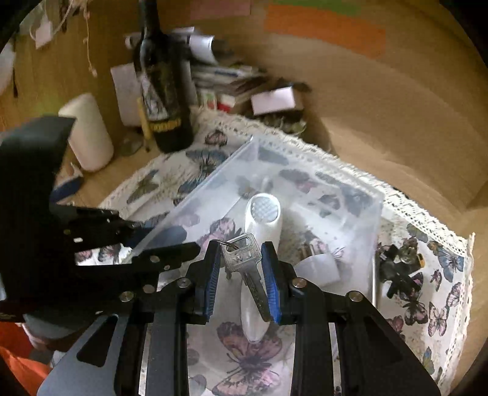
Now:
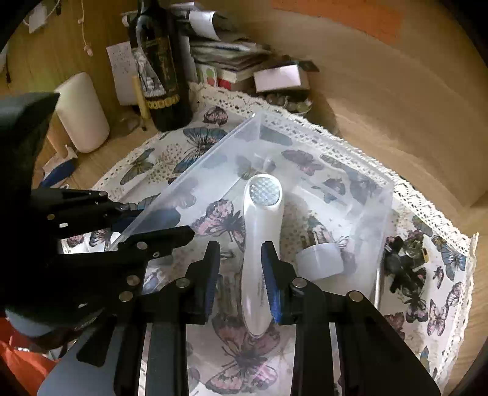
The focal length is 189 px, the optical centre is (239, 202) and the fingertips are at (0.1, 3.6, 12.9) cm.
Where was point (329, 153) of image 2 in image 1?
[323, 171]
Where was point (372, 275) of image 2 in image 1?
[368, 282]
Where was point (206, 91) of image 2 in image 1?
[206, 114]
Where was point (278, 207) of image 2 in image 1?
[277, 223]
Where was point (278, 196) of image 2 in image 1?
[276, 214]
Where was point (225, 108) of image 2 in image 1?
[225, 130]
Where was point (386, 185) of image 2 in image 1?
[377, 197]
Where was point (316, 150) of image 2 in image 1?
[311, 169]
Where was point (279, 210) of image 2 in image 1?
[277, 226]
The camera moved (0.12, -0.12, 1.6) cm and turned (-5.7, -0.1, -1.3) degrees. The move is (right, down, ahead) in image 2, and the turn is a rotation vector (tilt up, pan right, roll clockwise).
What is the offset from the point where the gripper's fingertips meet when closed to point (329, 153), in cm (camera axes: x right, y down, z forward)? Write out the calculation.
Same point in image 1: (323, 171)
Lens distortion: too large to triangulate
Depth ~ 17.0 cm
Right of the camera ~ 9.0 cm
Down from the camera ~ -4.9 cm
Offset = (right, down, depth) - fingertips = (9.0, -4.9, 17.0) - (0.1, 3.6, 12.9) = (8.9, -8.5, 4.1) cm
Between the fingers? no
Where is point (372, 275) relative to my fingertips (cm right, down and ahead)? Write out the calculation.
Same point in image 1: (368, 282)
Lens distortion: too large to triangulate
Depth ~ 16.1 cm
Right of the camera ~ 14.9 cm
Down from the camera ~ 8.2 cm
Offset = (right, down, depth) - fingertips = (14.9, 8.2, 16.1) - (0.1, 3.6, 12.9) = (14.8, 4.6, 3.2) cm
Between the fingers? no
